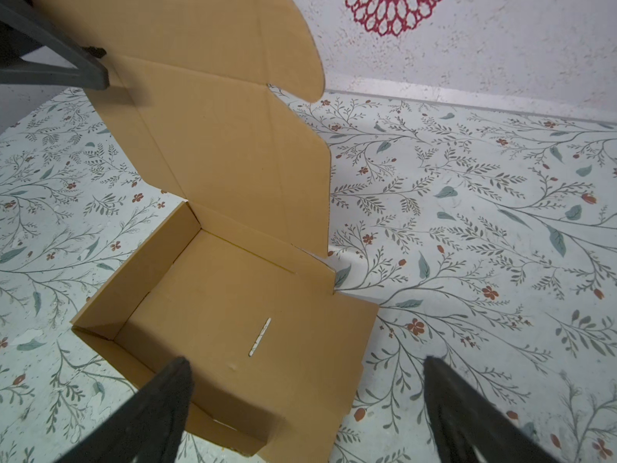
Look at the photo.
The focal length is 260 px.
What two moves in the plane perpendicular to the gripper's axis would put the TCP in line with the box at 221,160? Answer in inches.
2.6 to the left; 1.6 up
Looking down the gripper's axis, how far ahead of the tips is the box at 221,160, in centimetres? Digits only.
13.3
